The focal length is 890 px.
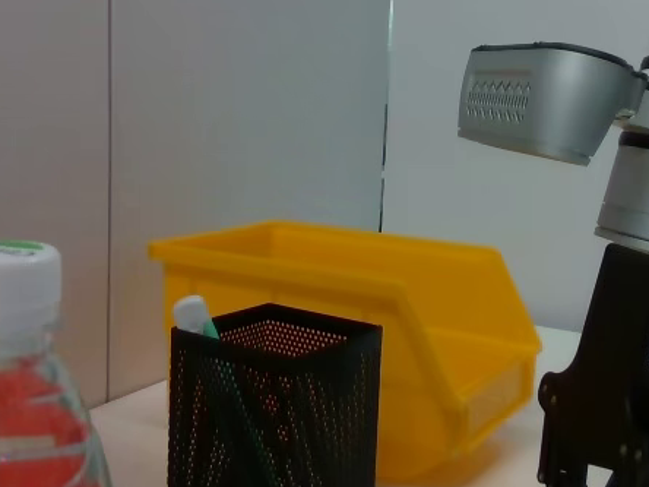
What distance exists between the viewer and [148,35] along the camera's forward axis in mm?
610

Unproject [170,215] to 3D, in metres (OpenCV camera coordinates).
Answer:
(-0.112, -0.020, 0.653)

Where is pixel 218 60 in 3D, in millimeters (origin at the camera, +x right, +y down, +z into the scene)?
(-81, -140, 677)

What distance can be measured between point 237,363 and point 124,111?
0.278 metres

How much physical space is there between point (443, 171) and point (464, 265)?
1.087 ft

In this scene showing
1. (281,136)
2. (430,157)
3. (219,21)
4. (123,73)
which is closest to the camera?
(123,73)

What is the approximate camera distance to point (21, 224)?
53.9 cm

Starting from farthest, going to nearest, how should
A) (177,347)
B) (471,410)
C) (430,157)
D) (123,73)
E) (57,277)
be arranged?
(430,157)
(123,73)
(471,410)
(177,347)
(57,277)

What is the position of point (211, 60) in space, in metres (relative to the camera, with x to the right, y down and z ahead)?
(-0.085, -0.138, 0.671)

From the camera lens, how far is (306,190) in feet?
2.660

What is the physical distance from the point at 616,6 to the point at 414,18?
19.7 centimetres

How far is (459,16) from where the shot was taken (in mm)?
869

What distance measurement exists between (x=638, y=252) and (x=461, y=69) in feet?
1.816

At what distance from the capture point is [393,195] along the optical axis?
93.7 centimetres

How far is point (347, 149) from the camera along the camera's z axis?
0.865 metres

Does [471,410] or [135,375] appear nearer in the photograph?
[471,410]

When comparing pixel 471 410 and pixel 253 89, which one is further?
pixel 253 89

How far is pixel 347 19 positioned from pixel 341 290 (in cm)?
41.5

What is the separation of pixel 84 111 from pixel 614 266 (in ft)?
1.162

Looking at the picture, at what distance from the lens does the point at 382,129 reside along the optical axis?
0.924 metres

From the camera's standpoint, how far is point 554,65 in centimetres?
32.2

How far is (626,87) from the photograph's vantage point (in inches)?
13.05

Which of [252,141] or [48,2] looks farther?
[252,141]
